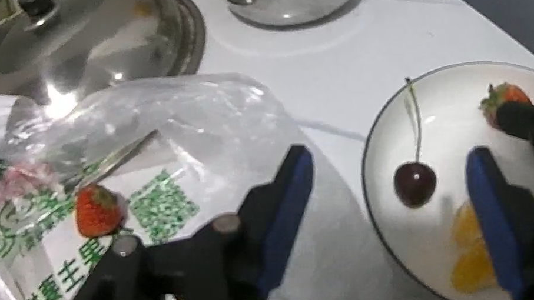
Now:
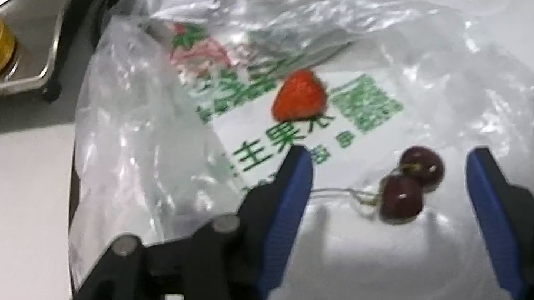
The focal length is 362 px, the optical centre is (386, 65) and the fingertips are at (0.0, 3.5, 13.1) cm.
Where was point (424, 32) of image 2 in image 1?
[210, 112]
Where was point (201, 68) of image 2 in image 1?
[20, 192]
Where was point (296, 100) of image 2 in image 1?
[89, 220]
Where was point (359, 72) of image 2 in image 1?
[159, 168]
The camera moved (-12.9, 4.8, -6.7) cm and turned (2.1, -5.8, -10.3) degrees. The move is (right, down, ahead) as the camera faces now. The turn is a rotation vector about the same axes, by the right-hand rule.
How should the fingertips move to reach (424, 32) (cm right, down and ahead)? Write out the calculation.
Same point in image 1: (210, 112)
Lens distortion: too large to triangulate
Estimated depth ≈ 27.2 cm
Right of the camera = (x - centre x) · depth / focal length = (424 - 386) · 27.2 / 362 = 2.9 cm
Down from the camera = (y - centre y) · depth / focal length = (32 - 65) · 27.2 / 362 = -2.5 cm
Offset = (right, down, depth) - fingertips = (2.9, -2.5, 27.2) - (0.0, 3.5, 13.1) = (2.9, -6.0, 14.1) cm
Between the fingers? no
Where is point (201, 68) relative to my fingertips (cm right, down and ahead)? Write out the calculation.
Same point in image 1: (20, 192)
Lens distortion: too large to triangulate
Estimated depth ≈ 23.8 cm
Right of the camera ≈ -13.4 cm
Down from the camera ≈ 0.2 cm
Offset = (right, down, depth) - fingertips = (-13.4, 0.2, 23.8) - (0.0, 3.5, 13.1) = (-13.4, -3.3, 10.7) cm
Between the fingers? no
